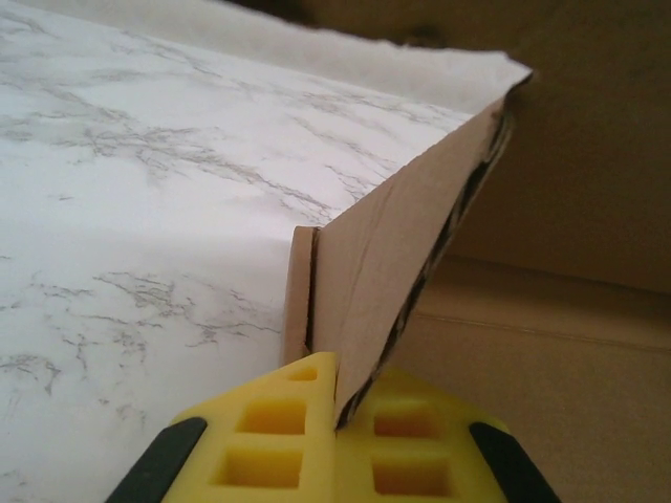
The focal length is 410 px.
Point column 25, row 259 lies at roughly 7.9 in from the camera.
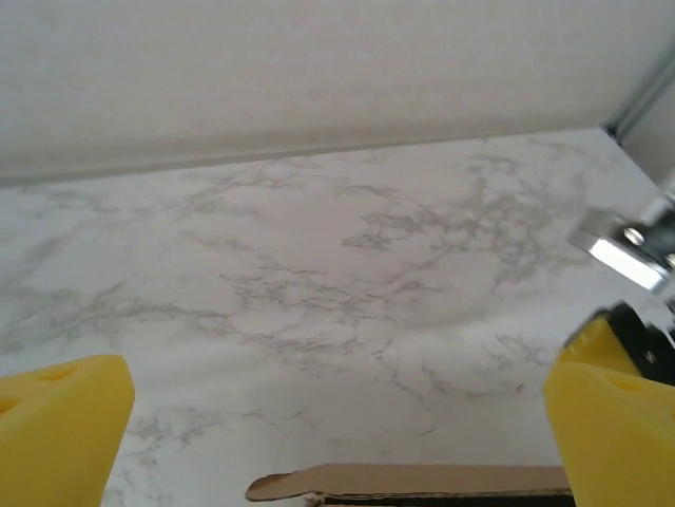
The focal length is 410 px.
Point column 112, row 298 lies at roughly 17.7 in from the camera.
